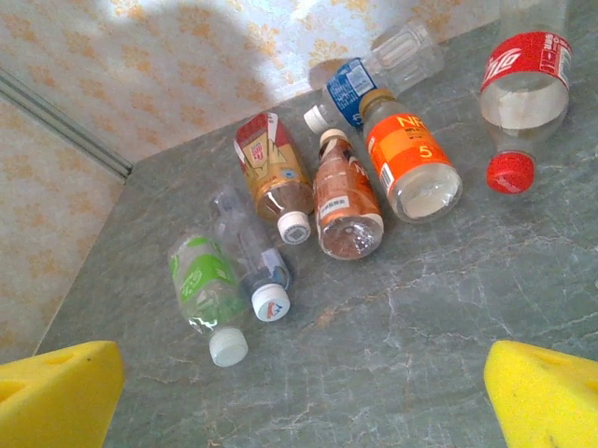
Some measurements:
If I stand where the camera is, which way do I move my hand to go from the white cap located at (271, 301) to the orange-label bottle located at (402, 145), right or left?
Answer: right
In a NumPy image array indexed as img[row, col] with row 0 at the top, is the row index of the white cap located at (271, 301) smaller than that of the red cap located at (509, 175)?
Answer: no
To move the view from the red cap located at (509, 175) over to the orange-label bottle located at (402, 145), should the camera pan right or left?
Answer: left
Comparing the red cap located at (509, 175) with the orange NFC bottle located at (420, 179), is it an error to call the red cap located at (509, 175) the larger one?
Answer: yes
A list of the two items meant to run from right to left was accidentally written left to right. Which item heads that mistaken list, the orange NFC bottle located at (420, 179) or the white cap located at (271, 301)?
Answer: the white cap
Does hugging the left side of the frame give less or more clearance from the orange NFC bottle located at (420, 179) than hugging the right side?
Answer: more
